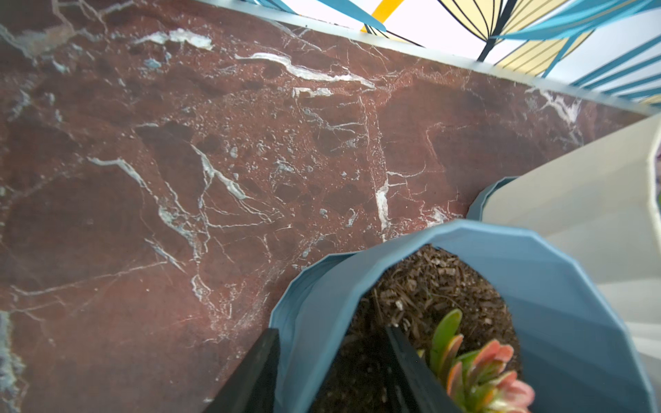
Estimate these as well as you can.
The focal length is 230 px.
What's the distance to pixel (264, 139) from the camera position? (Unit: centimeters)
19.6 cm

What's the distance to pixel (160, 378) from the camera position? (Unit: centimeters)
15.1 cm

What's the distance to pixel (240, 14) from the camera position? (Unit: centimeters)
21.2 cm

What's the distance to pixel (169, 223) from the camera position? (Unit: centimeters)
16.8 cm

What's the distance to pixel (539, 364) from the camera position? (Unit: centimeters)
10.9 cm

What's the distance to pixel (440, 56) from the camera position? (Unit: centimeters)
27.8 cm

